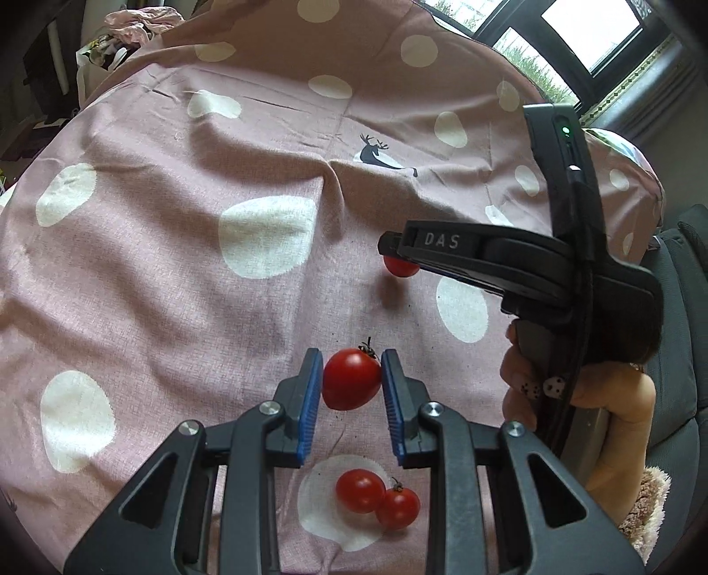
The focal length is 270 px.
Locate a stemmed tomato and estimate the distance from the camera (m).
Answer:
[351,379], 0.117 m

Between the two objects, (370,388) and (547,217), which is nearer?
(370,388)

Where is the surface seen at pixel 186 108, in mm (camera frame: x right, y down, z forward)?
(-177, -190, 196)

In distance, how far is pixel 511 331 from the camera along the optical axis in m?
0.118

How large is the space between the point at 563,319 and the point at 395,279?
151 mm

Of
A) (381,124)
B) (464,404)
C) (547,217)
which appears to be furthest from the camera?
(547,217)

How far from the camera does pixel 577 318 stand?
0.070 m

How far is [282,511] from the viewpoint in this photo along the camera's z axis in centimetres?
10.3

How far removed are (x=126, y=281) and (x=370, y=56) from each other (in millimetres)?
454

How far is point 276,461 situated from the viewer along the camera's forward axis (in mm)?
65

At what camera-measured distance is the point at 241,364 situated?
0.126m

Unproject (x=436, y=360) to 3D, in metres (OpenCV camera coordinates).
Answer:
(0.064, 0.056, 0.202)

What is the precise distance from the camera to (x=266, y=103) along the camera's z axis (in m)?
0.250

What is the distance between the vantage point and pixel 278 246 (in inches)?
6.22

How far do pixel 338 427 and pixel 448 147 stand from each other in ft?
1.276

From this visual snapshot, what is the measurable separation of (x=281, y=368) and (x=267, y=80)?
36.1 cm

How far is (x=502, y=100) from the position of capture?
14.59 inches

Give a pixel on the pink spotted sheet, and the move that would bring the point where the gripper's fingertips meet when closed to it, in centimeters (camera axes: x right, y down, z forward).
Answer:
(155, 265), offset (-12.5, -5.0, 0.6)

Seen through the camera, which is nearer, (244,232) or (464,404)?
(244,232)
